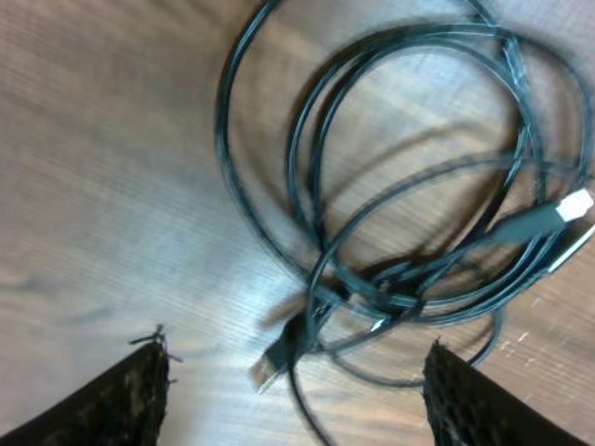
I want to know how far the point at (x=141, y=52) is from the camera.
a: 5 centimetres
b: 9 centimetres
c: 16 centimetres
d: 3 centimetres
c
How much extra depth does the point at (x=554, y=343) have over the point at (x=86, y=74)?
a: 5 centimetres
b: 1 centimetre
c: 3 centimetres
a
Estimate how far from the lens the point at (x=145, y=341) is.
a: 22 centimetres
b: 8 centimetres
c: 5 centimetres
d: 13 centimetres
a
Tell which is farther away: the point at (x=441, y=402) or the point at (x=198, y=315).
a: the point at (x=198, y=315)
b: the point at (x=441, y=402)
a
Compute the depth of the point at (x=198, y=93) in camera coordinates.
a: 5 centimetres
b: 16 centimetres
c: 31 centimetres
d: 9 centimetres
b
